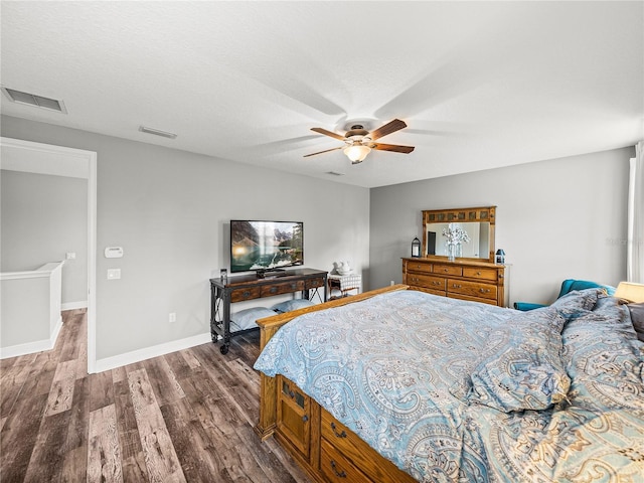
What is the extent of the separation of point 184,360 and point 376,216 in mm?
4631

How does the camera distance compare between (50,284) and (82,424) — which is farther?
(50,284)

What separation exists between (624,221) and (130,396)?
5888 mm

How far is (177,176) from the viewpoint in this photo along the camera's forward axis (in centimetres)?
349

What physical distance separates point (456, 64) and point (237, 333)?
12.6 feet

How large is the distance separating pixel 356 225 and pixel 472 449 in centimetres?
517

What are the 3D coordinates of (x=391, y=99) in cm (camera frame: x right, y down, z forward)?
(56, -114, 210)

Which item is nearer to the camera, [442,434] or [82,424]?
[442,434]

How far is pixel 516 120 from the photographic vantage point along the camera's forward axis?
2488 mm

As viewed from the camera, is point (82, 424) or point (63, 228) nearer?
point (82, 424)

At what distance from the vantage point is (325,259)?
17.7ft

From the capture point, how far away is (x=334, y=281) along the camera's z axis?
523cm

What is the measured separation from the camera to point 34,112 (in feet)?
7.91

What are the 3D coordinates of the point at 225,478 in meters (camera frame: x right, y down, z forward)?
(-0.62, 1.52, 1.69)

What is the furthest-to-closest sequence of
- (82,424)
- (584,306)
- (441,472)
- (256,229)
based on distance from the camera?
(256,229) → (82,424) → (584,306) → (441,472)

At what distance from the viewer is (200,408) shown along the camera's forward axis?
2352 mm

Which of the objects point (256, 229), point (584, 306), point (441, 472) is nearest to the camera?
point (441, 472)

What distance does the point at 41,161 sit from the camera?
3.90 m

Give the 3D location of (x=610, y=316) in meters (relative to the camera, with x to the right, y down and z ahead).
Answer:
(1.58, 0.41, 1.44)

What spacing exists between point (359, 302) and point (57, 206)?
6.23 metres

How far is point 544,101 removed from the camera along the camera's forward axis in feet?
6.97

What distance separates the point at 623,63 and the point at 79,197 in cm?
778

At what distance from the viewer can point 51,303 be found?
3.59m
